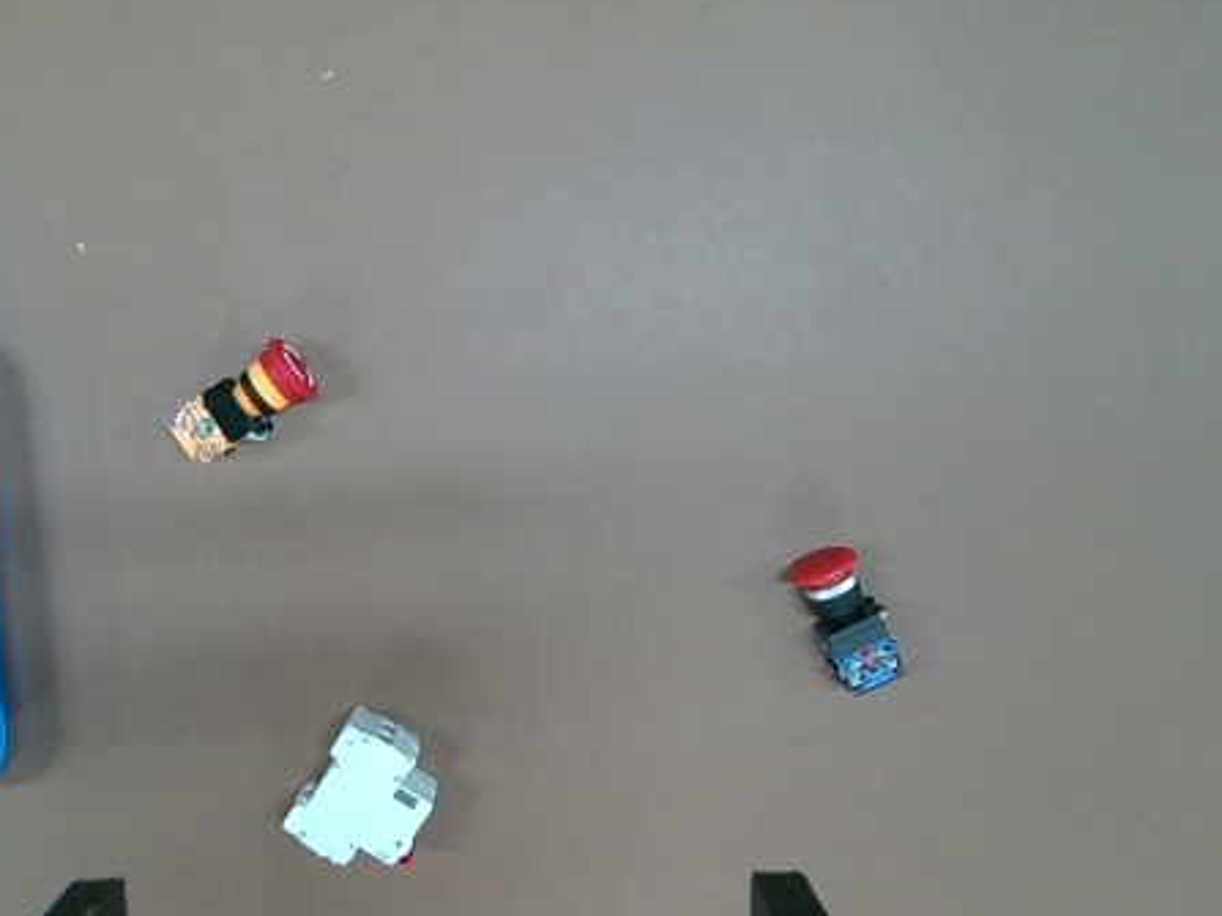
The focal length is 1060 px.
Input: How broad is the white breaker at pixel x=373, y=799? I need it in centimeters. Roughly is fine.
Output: I'd put it at 6 centimeters.
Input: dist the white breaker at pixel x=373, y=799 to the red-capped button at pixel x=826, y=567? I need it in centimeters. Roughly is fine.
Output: Around 28 centimeters, point to point.
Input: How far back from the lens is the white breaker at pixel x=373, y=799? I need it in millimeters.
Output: Estimated at 594 millimeters.
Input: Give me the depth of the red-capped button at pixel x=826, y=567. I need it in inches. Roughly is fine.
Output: About 22 inches from the camera.
